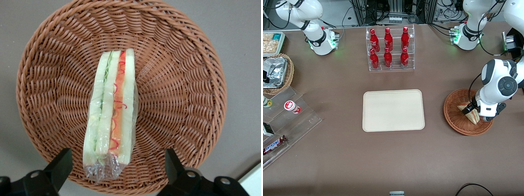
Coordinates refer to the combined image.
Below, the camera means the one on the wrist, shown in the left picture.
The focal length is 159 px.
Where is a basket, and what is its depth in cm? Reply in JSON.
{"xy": [183, 81], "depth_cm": 24.4}
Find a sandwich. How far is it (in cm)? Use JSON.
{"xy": [111, 114], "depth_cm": 17.1}
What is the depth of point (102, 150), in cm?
15.5
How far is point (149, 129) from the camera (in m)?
0.268
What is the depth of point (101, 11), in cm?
19.7
